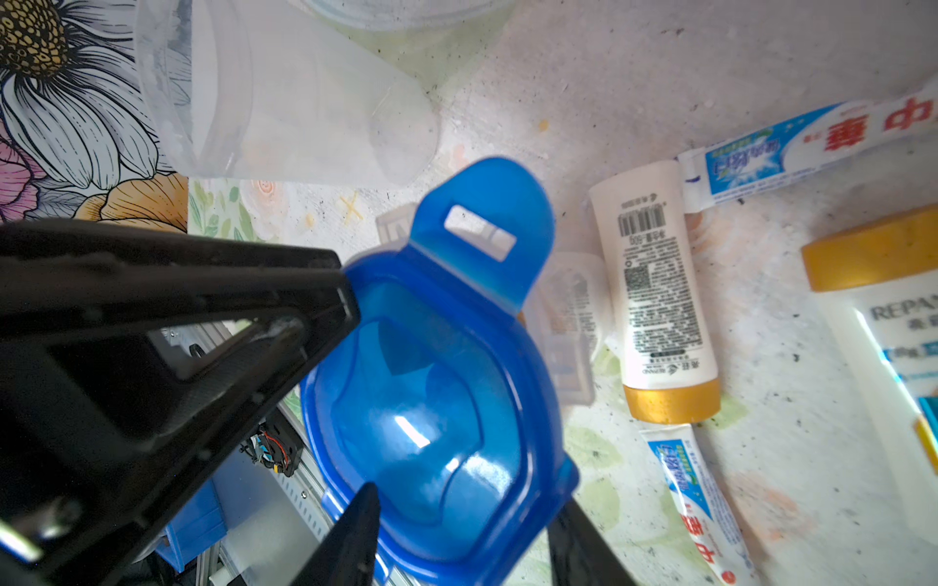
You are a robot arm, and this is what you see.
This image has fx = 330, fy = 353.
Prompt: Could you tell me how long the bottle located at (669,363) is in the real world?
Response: I'd put the bottle located at (669,363) at 12.0 centimeters.

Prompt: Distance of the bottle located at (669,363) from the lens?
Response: Somewhere near 16.1 centimeters.

